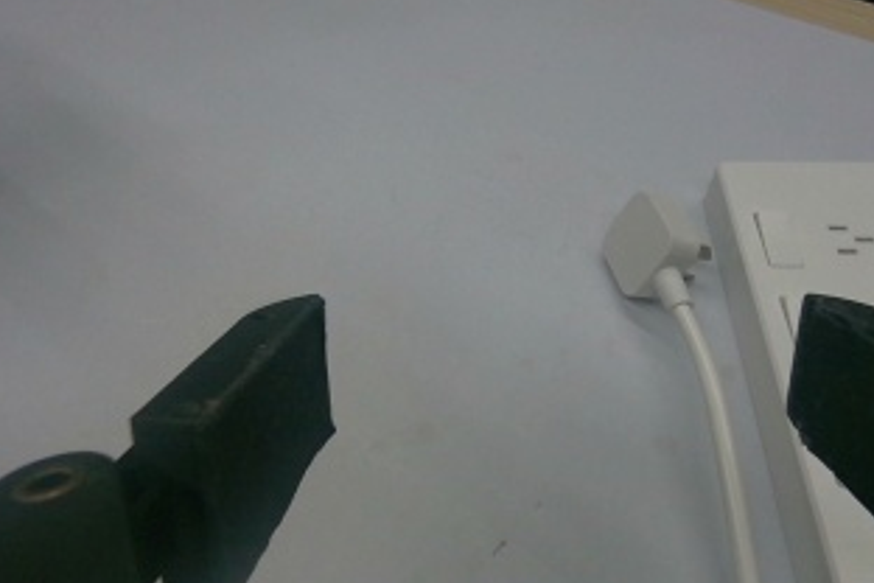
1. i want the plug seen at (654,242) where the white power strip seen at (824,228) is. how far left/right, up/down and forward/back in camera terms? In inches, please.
2.9 inches to the right, 0.3 inches up, 0.4 inches forward
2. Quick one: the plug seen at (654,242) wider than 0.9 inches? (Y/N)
Y
